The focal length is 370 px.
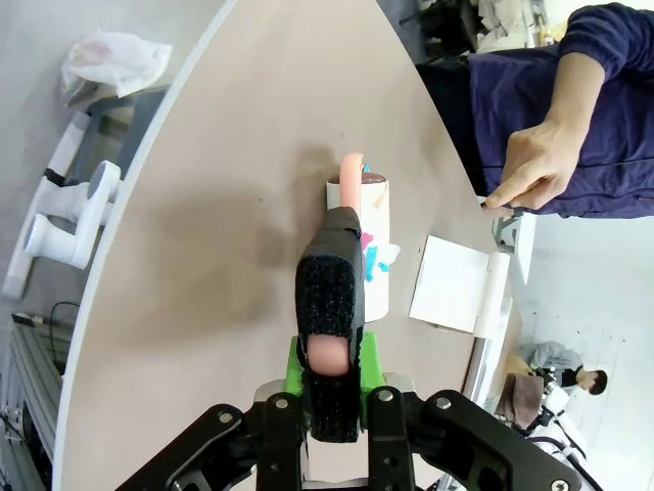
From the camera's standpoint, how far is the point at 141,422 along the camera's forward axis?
166 mm

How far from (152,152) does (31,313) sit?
0.913m

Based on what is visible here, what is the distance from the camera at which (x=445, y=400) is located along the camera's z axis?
0.101 meters

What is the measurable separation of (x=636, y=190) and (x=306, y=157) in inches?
24.60

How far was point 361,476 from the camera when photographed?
40.2cm

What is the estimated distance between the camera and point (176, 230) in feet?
0.566

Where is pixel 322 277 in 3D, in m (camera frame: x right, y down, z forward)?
(-0.003, 0.004, 0.108)

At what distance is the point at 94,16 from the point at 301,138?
3.224 feet

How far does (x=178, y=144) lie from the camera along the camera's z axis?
16.5cm

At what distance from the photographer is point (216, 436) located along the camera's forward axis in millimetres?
88

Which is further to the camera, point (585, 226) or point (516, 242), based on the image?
point (585, 226)

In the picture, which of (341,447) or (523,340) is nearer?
(341,447)

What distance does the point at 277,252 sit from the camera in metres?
0.235

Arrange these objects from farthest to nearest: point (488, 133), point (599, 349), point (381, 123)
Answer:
point (599, 349) > point (488, 133) > point (381, 123)

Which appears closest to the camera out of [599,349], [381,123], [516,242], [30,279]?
[381,123]

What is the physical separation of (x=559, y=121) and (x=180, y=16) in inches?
43.93

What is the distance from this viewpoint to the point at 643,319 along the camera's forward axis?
3.092 m

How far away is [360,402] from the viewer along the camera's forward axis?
0.118 meters

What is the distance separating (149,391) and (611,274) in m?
4.668

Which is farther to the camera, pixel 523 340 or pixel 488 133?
pixel 523 340

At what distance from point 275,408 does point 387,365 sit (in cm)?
32.3

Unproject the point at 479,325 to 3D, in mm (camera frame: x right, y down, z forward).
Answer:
(177, 74, 422)

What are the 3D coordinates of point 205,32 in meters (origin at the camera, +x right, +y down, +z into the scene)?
(-0.072, -0.129, 0.169)
